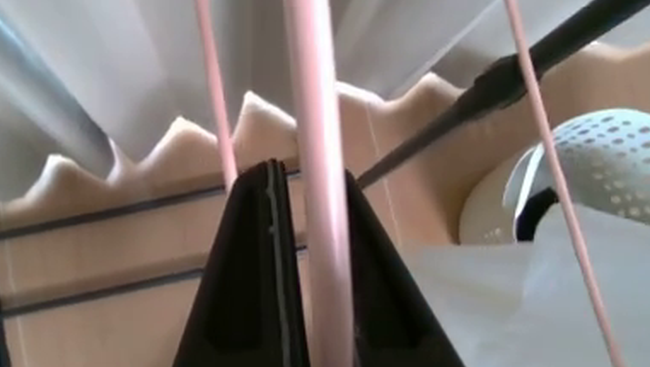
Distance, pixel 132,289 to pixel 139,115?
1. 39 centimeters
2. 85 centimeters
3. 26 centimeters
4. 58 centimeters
1.
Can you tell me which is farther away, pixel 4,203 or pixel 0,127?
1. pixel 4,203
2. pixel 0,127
1.
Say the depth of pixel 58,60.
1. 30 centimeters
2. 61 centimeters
2.
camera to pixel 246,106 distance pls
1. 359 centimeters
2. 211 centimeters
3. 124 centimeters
3.
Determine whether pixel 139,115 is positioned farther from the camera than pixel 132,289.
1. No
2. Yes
1.
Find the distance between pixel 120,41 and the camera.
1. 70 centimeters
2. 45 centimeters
1.
